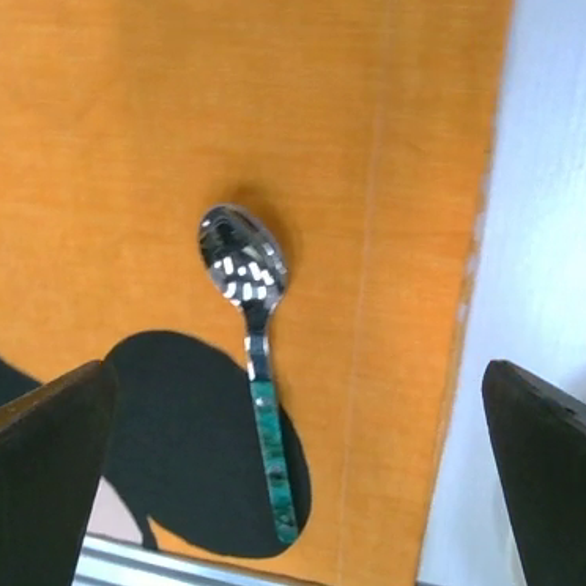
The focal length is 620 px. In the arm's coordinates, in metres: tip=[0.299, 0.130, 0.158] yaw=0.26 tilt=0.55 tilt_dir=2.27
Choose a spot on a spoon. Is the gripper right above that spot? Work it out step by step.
Spoon: at (241, 255)
Spot straight below the gripper: (383, 218)
Offset right in the picture ≈ -0.060 m
Offset up in the picture ≈ -0.017 m
Picture right, in the arm's axes = (cos(yaw), sin(yaw)) = (cos(0.26), sin(0.26)) = (0.966, 0.257)
Picture up, in the arm's axes = (-sin(yaw), cos(yaw)) = (-0.257, 0.966)
Move = offset right * picture right + offset up * picture up = -0.060 * (0.966, 0.257) + (-0.017) * (-0.257, 0.966) = (-0.054, -0.032) m
Target = tip + move = (0.299, 0.130) + (-0.054, -0.032) = (0.245, 0.098) m
Distance to move = sqrt((-0.054)^2 + (-0.032)^2) = 0.063 m
Lined up (within 0.02 m)? 0.063 >= 0.02, so no
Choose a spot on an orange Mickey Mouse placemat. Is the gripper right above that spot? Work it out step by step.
Orange Mickey Mouse placemat: at (49, 79)
Spot straight below the gripper: (383, 218)
Offset right in the picture ≈ -0.161 m
Offset up in the picture ≈ 0.056 m
Picture right, in the arm's axes = (cos(yaw), sin(yaw)) = (cos(0.26), sin(0.26)) = (0.966, 0.257)
Picture up, in the arm's axes = (-sin(yaw), cos(yaw)) = (-0.257, 0.966)
Move = offset right * picture right + offset up * picture up = -0.161 * (0.966, 0.257) + 0.056 * (-0.257, 0.966) = (-0.170, 0.013) m
Target = tip + move = (0.299, 0.130) + (-0.170, 0.013) = (0.129, 0.143) m
Distance to move = sqrt((-0.170)^2 + 0.013^2) = 0.170 m
Lined up (within 0.02 m)? 0.170 >= 0.02, so no
